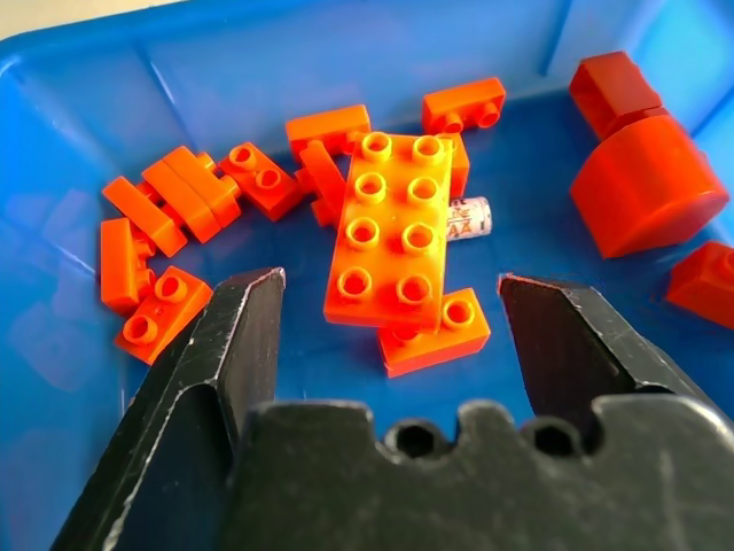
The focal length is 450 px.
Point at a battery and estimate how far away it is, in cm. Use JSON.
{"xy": [470, 215], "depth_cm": 15.8}
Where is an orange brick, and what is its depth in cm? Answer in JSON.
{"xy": [408, 350], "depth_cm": 13.2}
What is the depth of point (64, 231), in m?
0.144
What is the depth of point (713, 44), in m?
0.141
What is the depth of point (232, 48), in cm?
14.6
